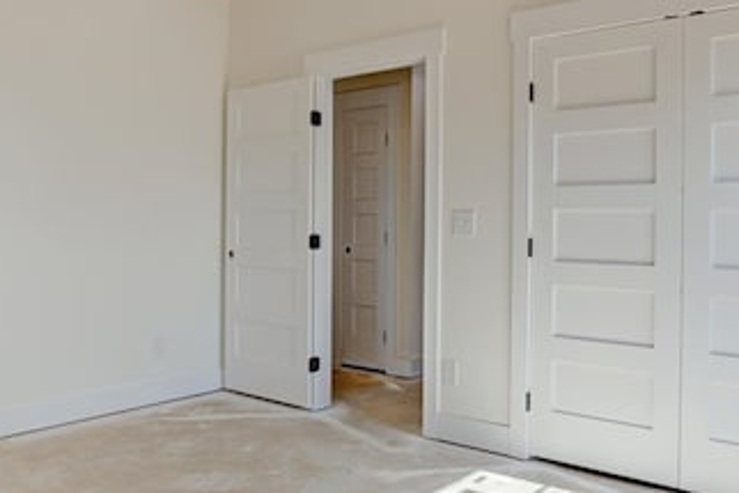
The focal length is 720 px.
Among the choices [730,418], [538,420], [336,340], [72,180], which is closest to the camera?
[730,418]

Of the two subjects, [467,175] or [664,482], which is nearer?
[664,482]

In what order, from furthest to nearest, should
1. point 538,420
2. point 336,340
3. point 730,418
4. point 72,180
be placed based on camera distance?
point 336,340, point 72,180, point 538,420, point 730,418

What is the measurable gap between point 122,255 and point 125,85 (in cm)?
105

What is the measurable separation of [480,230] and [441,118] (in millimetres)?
643

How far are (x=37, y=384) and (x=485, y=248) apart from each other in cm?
261

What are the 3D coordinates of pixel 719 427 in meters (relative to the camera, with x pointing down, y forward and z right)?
(0.75, 2.99, 1.45)

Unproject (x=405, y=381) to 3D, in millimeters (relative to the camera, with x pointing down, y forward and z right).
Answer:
(991, 5330, 264)

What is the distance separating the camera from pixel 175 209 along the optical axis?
4.73m

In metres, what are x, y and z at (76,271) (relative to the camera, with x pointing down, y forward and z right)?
(0.14, 4.24, -1.72)

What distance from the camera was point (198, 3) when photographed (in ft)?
15.7

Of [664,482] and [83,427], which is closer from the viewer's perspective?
[664,482]

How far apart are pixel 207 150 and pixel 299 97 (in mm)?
846

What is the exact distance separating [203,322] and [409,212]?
1728mm

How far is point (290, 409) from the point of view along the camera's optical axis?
4.49 meters

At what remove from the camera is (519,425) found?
11.7 feet

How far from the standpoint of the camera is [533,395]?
11.6 feet

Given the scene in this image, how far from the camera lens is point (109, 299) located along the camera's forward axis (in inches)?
173

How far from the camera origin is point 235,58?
495cm

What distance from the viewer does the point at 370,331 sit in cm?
576

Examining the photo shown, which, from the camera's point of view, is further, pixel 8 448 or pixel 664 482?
pixel 8 448

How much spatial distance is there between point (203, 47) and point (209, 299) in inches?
68.1

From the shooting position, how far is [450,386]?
3832 millimetres
